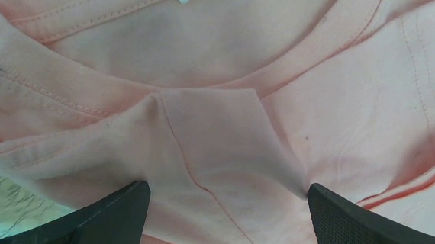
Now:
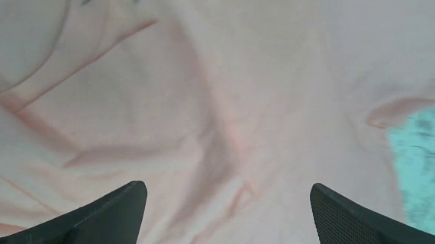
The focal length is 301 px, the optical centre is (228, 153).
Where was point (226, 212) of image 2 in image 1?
out of view
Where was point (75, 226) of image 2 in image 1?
on the gripper
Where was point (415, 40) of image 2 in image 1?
out of view
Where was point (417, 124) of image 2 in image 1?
out of view
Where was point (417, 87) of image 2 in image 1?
out of view
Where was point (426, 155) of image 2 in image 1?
out of view
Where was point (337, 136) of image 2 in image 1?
out of view
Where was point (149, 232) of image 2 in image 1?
out of view
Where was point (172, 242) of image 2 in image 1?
out of view
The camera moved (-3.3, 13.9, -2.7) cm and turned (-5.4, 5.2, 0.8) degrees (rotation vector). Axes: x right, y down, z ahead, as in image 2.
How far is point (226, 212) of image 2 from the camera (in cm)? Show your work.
In image 1: out of view, so can't triangulate
Estimated depth ≈ 27.9 cm
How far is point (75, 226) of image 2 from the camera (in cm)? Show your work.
In image 1: it moves with the camera, so can't triangulate
Estimated depth ≈ 8.8 cm
